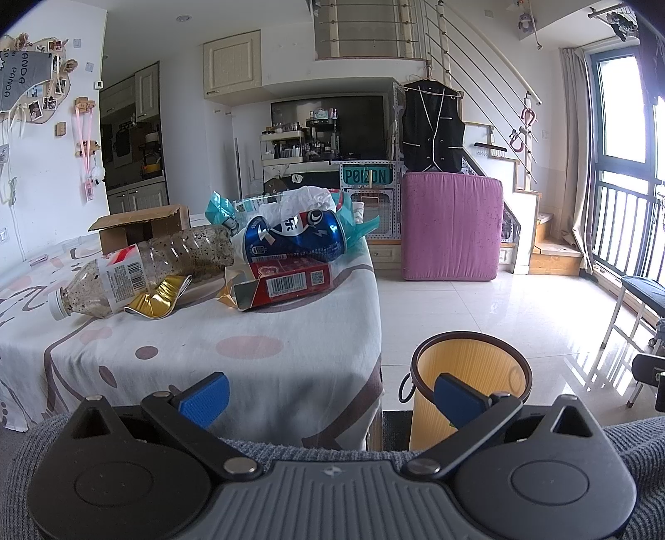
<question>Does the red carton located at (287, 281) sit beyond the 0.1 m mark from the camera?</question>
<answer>yes</answer>
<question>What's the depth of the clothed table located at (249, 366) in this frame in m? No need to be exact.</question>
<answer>It's 0.19 m away.</answer>
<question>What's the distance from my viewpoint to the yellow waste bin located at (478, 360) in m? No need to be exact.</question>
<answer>0.64 m.</answer>
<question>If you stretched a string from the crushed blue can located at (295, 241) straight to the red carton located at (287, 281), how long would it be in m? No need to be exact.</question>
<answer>Just about 0.06 m.</answer>
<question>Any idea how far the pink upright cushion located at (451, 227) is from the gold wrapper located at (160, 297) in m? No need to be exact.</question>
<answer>It's about 2.06 m.</answer>
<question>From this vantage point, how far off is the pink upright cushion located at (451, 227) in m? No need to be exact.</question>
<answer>That's 2.00 m.</answer>
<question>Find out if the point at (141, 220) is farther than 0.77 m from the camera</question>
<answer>no</answer>
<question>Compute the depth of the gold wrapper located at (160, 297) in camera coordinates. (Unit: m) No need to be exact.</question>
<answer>Close to 0.26 m.</answer>
